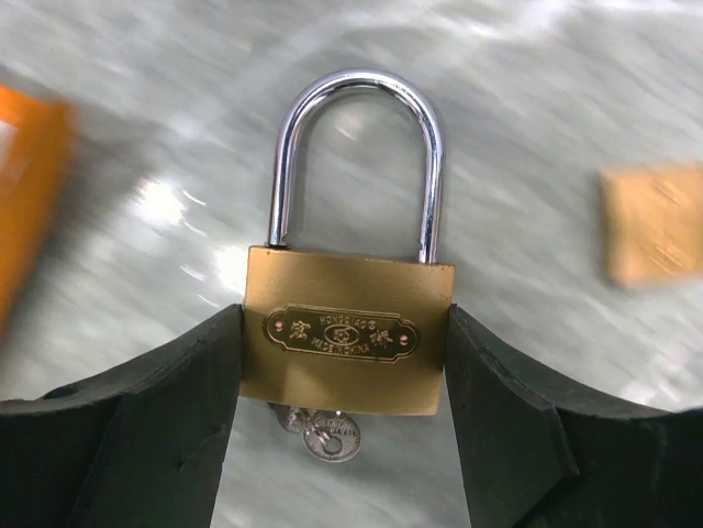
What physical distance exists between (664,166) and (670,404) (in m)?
0.08

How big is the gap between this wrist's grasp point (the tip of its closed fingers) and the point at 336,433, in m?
0.04

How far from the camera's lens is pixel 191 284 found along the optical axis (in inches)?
6.03

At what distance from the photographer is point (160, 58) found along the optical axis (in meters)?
0.15

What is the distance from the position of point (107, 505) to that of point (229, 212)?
9.9cm

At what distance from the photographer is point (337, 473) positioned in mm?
159

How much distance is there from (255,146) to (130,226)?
0.05 m

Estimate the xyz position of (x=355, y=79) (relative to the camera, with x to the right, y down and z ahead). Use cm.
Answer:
(-0.1, -6.0, 14.1)

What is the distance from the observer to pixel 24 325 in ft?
0.51

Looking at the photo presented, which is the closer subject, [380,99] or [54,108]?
[54,108]

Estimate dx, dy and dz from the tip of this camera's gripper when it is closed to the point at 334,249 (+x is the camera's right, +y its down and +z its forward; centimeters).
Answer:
(-0.3, -2.3, 0.1)

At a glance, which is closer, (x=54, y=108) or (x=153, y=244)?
(x=54, y=108)

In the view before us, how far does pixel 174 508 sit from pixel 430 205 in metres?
0.11

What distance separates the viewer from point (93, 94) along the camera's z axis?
0.15 m

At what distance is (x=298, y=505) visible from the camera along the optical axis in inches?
6.31

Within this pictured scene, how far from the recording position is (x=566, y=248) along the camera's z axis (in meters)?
0.15

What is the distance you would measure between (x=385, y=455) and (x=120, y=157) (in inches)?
5.58

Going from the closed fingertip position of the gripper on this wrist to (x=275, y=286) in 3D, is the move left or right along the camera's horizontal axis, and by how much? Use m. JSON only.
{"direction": "left", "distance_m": 0.021}

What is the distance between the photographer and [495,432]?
0.09 metres

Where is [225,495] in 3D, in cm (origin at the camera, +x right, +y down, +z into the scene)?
(-5.0, 8.8, 16.1)

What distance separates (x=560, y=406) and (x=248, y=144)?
0.406 feet

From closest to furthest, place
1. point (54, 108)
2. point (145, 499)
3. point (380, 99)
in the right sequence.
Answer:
point (145, 499)
point (54, 108)
point (380, 99)

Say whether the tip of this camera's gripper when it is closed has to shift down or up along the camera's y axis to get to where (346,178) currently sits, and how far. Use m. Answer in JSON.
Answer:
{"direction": "up", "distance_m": 0.047}

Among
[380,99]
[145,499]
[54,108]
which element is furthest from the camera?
[380,99]

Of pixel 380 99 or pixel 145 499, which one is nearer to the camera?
pixel 145 499

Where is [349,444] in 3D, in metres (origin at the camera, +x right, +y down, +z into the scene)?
(-0.004, 0.066, 0.155)

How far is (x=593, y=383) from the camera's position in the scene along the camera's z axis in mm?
153
